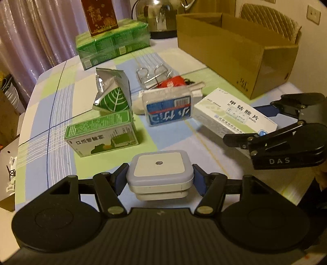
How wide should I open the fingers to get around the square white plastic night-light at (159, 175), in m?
It measures about 0.055 m.
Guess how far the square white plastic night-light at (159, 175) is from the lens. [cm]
Roughly 11.8 cm.
